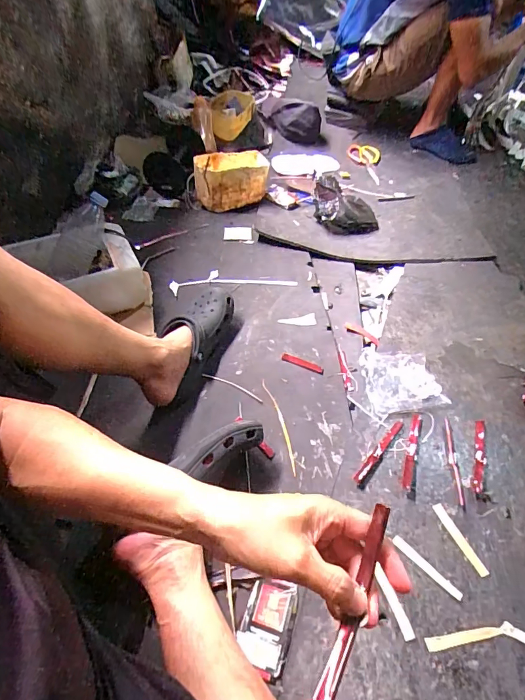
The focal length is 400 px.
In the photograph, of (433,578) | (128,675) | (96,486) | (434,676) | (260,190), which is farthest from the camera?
(260,190)

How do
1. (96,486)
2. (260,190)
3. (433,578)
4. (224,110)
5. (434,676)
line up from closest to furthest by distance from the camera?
1. (96,486)
2. (434,676)
3. (433,578)
4. (260,190)
5. (224,110)

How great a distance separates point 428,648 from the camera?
48.2cm

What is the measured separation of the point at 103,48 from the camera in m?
1.010

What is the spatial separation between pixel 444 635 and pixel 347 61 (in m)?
1.547

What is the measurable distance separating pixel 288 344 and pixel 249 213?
44.1 cm

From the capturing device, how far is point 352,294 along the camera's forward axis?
3.002ft

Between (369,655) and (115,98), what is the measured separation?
1.342 meters

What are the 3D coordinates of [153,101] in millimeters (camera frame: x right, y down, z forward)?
(-325, -738, 1193)

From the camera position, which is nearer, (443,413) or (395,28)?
(443,413)

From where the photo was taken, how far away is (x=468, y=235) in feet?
3.498

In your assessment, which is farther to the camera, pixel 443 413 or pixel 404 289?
pixel 404 289

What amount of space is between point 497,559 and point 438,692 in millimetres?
181

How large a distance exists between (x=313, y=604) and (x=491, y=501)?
30.1cm

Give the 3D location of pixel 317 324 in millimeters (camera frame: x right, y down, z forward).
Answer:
(112, -52, 818)

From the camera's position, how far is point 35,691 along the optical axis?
29.4 centimetres

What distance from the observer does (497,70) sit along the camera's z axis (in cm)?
136.2

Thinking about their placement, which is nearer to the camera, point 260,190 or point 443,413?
point 443,413

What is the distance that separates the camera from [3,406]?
1.150 feet

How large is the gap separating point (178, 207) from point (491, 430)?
0.867 metres

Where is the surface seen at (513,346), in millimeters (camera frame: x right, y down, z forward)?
(496, -7, 793)

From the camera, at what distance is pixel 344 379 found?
73.5 centimetres

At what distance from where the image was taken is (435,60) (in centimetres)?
139.1
